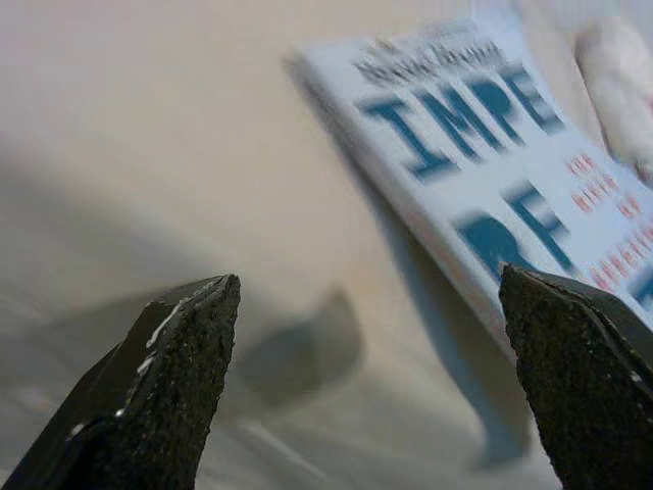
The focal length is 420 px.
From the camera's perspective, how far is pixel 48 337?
0.112m

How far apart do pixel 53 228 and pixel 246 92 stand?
0.069 meters

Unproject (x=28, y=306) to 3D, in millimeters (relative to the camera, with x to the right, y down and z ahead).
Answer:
(-77, 15, 103)

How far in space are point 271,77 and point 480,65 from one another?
0.110 m

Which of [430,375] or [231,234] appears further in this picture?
[430,375]

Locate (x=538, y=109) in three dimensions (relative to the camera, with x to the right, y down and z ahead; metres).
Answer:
(0.102, -0.069, 0.205)

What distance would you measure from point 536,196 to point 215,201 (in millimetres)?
129

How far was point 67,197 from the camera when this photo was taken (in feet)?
0.331

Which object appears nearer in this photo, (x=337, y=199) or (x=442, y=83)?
(x=337, y=199)

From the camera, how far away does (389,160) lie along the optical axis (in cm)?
13.9

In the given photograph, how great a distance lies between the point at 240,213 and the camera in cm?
11.9

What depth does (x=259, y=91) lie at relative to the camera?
0.137 meters

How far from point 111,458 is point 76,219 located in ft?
0.222

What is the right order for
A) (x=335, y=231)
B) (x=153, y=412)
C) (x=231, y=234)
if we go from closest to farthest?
1. (x=153, y=412)
2. (x=231, y=234)
3. (x=335, y=231)

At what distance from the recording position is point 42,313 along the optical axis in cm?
10.5

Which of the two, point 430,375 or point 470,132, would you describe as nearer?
point 430,375

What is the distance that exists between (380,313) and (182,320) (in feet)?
0.258

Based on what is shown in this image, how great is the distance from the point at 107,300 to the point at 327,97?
0.304 feet

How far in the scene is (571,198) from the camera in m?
0.183

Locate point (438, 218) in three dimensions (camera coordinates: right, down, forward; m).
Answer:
(0.035, -0.010, 0.138)

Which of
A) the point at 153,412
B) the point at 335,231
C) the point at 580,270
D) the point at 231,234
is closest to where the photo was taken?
the point at 153,412

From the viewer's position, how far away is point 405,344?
0.466 ft

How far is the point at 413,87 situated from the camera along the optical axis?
164 millimetres
